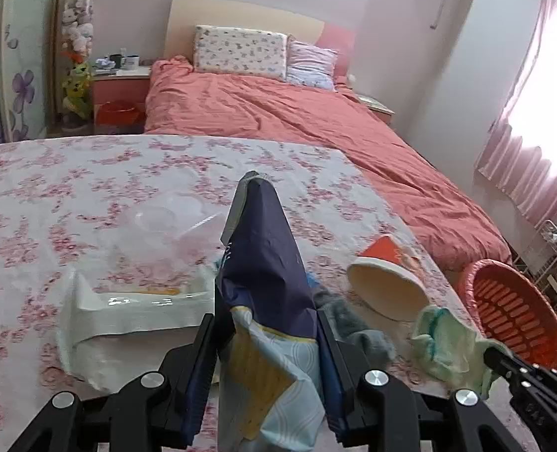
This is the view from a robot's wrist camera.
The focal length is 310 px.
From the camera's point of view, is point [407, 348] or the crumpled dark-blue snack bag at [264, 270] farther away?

point [407, 348]

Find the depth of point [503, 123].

about 203.3 cm

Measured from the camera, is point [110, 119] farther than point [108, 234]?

yes

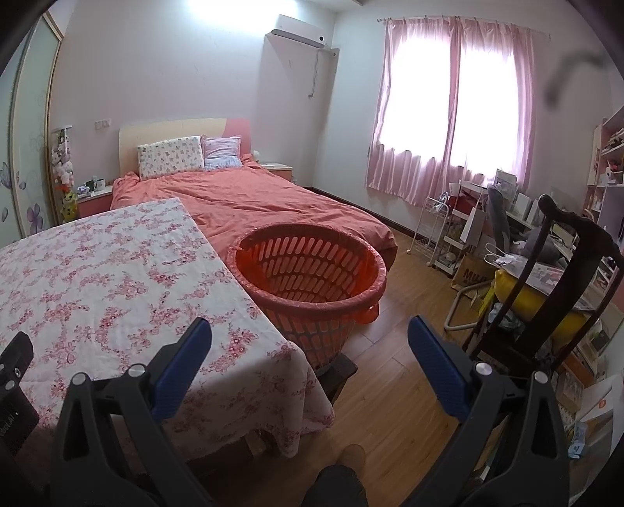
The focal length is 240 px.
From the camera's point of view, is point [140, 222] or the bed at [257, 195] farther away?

the bed at [257, 195]

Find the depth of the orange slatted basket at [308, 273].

about 57.7 cm

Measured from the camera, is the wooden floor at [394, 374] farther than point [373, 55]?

no

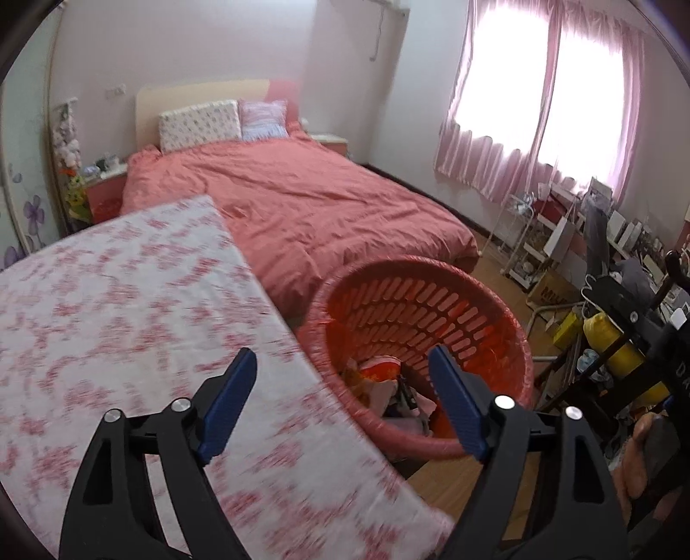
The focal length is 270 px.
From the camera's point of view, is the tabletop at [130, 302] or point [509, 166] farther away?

point [509, 166]

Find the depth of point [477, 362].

about 35.4 cm

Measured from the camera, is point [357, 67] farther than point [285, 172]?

yes

